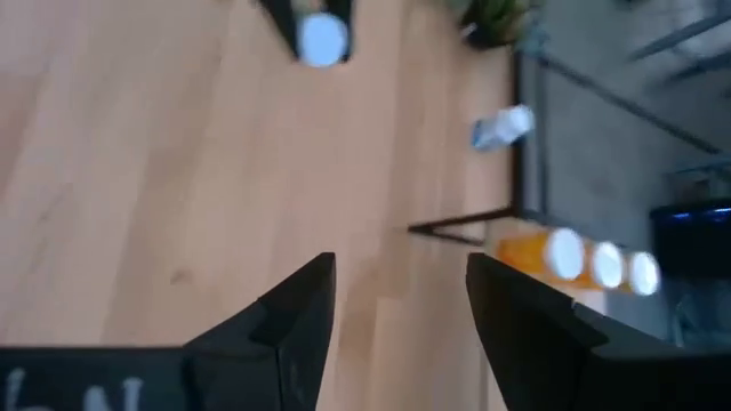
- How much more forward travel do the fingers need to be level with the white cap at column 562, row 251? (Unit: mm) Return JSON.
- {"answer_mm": 197}
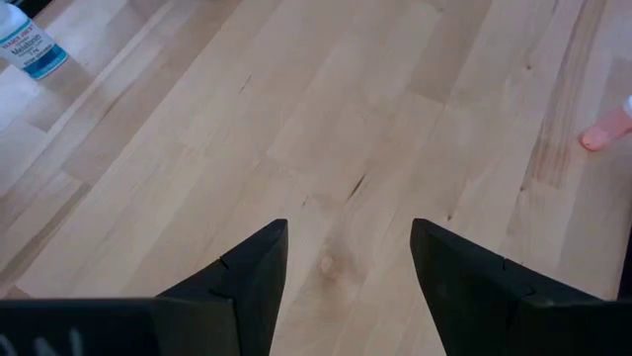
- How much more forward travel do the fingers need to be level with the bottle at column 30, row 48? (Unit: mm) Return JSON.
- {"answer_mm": 284}
